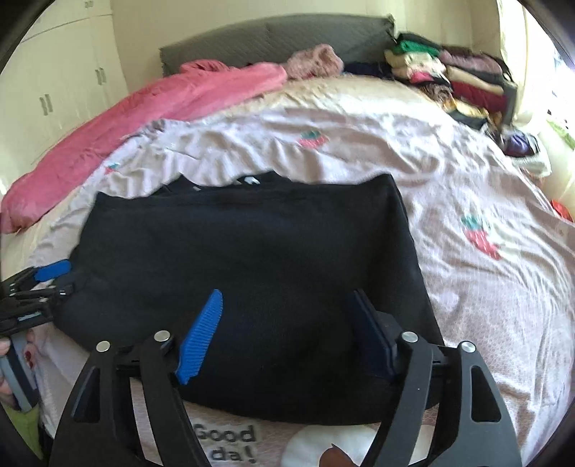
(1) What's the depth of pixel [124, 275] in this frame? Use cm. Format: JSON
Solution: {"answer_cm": 16.9}
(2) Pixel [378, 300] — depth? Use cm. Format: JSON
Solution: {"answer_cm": 13.7}
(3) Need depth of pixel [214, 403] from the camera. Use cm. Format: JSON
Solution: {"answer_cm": 10.6}
